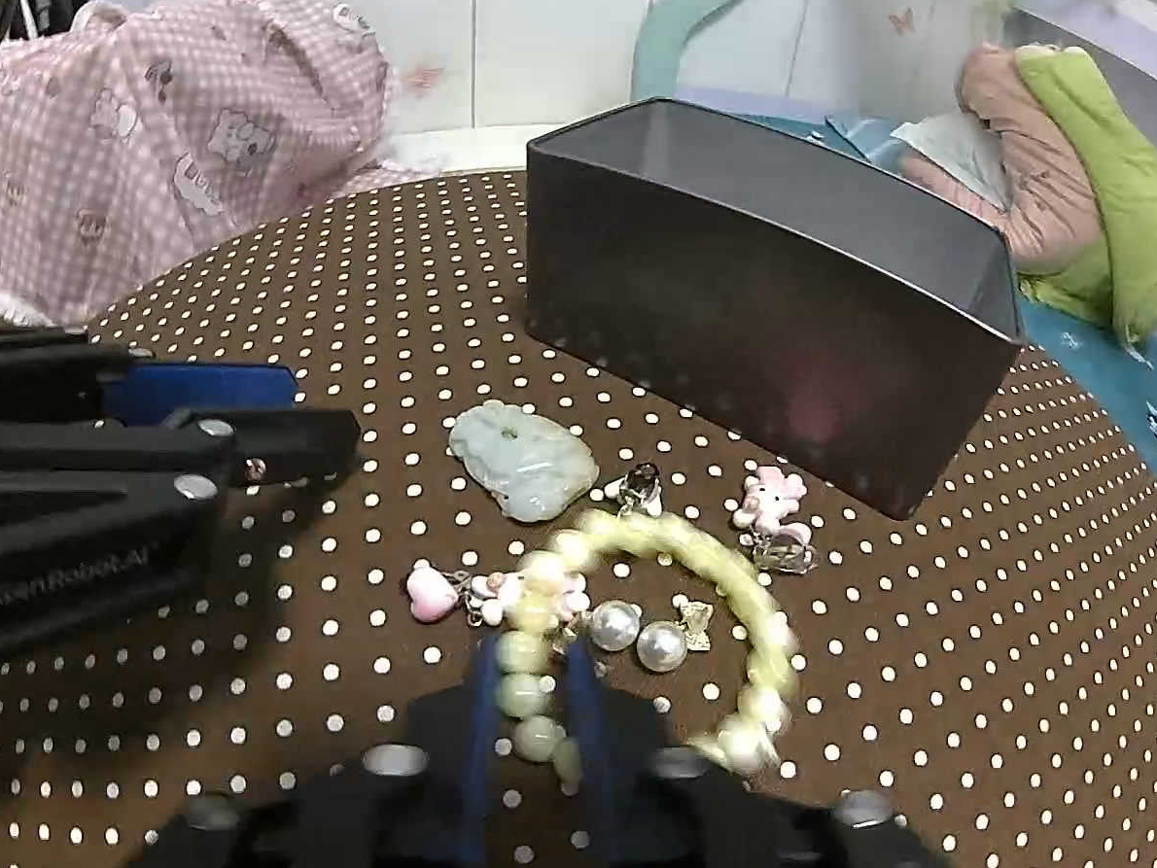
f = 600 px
If a report wrongly lists one of the jade pendant seen at (526, 462) or the dark box seen at (765, 332) as the larger, which one does it list?

The jade pendant.

If someone wrote a minus sign in front of their answer for the length of the jade pendant seen at (526, 462) minus the length of the dark box seen at (765, 332), did they err?

No.

